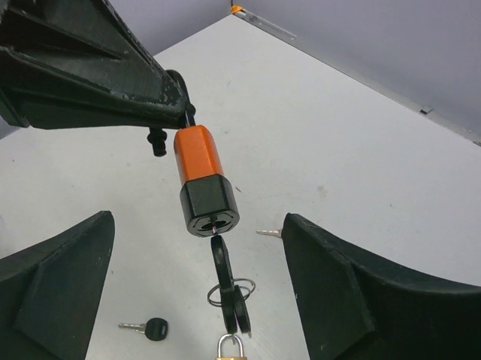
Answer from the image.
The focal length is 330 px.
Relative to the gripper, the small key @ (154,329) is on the left.
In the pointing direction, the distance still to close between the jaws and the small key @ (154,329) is 34 millimetres.
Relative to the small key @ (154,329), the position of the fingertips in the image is higher.
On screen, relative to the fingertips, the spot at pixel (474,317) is lower.
